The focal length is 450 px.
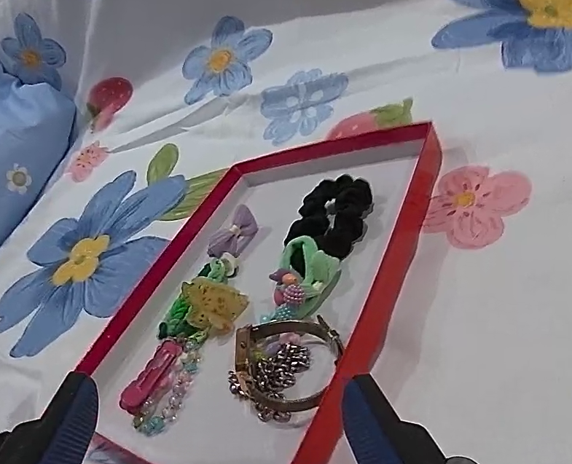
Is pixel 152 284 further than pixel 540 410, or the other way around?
pixel 152 284

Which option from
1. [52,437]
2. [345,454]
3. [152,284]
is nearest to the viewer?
[52,437]

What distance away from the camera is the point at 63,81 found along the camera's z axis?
28.38 inches

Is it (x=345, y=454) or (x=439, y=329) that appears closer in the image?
(x=345, y=454)

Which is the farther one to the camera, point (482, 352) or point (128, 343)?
point (128, 343)

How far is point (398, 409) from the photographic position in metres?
0.197

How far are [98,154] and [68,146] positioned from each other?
14.8 cm

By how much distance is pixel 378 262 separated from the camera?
0.280 meters

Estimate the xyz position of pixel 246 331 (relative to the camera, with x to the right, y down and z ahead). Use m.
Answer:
(-0.021, 0.054, 0.237)

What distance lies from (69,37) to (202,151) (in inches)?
14.70

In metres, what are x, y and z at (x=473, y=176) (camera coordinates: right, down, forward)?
(0.133, -0.040, 0.296)

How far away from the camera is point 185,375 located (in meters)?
0.279

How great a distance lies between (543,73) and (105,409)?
1.468ft

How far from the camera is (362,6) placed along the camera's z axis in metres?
0.500

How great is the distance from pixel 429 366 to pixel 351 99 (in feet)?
1.032

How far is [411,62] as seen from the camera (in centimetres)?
42.7

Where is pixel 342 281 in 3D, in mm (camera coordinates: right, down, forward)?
(36, 31, 282)

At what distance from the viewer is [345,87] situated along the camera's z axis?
0.461 metres

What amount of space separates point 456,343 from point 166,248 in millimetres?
259

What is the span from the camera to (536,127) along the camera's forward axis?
0.291m

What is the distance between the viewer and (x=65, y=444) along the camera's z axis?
0.081m

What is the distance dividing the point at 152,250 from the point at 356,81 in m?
0.274

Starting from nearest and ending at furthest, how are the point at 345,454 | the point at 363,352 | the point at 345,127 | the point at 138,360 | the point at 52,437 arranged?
the point at 52,437
the point at 345,454
the point at 363,352
the point at 138,360
the point at 345,127
